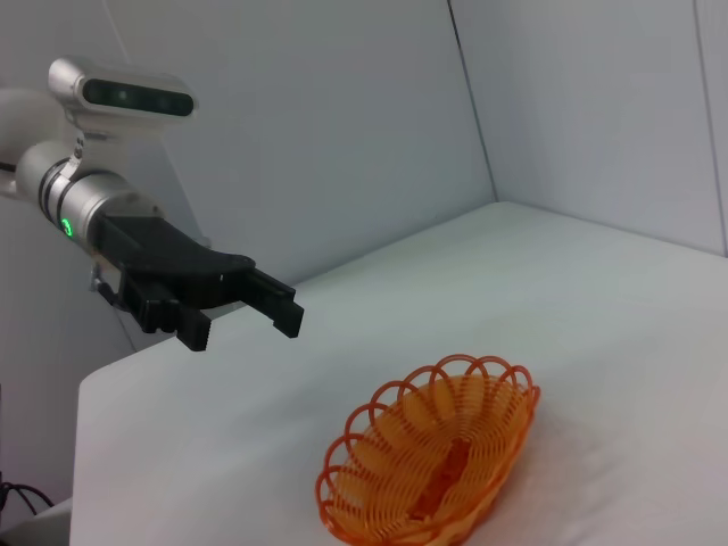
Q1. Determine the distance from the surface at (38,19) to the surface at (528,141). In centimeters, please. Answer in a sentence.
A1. As the crow flies, the surface at (38,19) to the surface at (528,141) is 75.5 cm.

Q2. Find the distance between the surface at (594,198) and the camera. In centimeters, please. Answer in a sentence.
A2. The surface at (594,198) has a depth from the camera of 78.7 cm.

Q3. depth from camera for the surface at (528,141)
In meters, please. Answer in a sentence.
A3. Along the camera's viewing axis, the surface at (528,141) is 0.867 m out.

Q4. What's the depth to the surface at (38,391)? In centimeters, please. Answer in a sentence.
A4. The surface at (38,391) lies at roughly 120.2 cm from the camera.

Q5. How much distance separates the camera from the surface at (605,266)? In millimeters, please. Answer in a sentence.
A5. The camera is separated from the surface at (605,266) by 690 mm.

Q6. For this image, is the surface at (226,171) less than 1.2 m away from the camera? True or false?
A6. True

